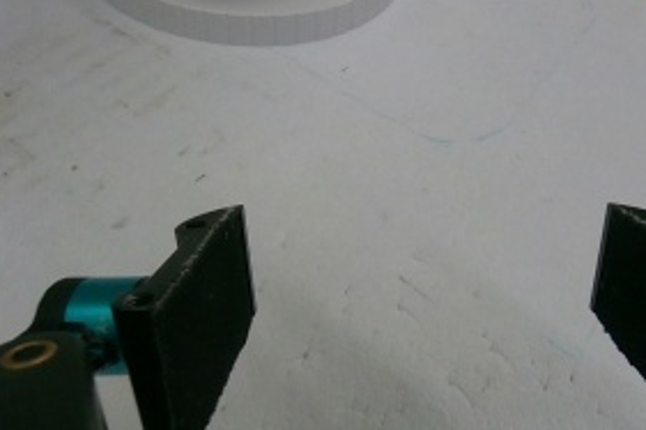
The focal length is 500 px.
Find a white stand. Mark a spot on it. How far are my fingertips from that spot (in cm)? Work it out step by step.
Where the fingertips would meet: at (422, 293), depth: about 11.2 cm
White stand: at (226, 17), depth: about 21.9 cm
Ahead = object depth - fingertip depth = 21.9 - 11.2 = 10.7 cm
Right of the fingertips: about -7.8 cm
Down from the fingertips: about -11.5 cm
Total distance = sqrt(ahead^2 + right^2 + down^2) = sqrt(10.7^2 + (-7.8)^2 + (-11.5)^2) = 17.5 cm
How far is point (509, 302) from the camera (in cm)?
17.4
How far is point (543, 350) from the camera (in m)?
0.166
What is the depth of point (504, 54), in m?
0.253
